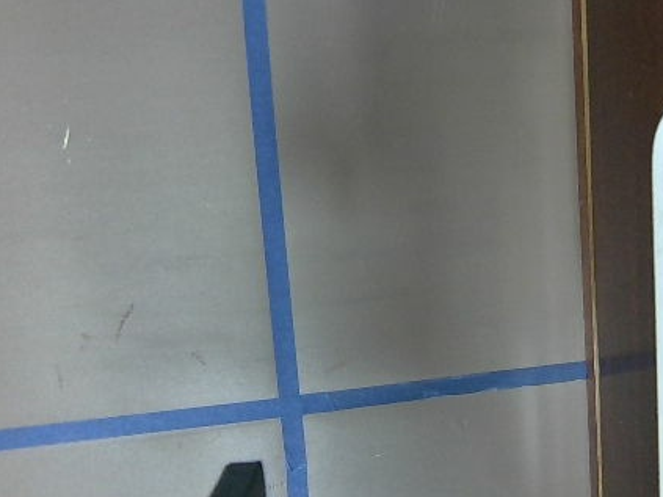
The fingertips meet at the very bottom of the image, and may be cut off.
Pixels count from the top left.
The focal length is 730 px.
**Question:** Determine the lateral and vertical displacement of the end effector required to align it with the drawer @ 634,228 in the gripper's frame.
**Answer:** 7.5 cm right, 3.4 cm up

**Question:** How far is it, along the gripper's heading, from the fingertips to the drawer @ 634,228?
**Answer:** 15.6 cm

